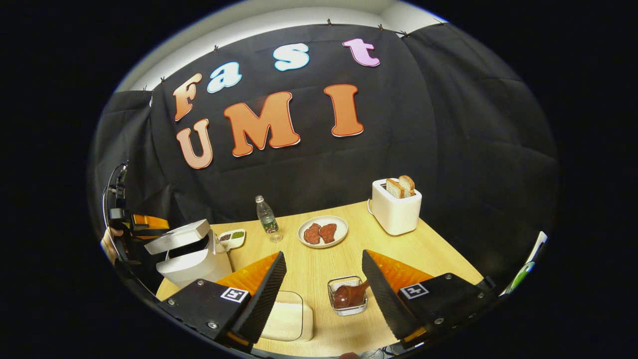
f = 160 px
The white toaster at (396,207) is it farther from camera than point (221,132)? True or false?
False.
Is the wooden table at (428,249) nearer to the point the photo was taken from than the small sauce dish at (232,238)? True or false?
True.
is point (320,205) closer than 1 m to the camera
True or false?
True.
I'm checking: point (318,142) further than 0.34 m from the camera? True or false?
True.
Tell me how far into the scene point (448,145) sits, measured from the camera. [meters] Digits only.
0.642
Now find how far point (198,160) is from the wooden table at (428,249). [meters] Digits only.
1.142
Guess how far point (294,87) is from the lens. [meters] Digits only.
0.611
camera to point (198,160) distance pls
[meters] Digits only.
0.697
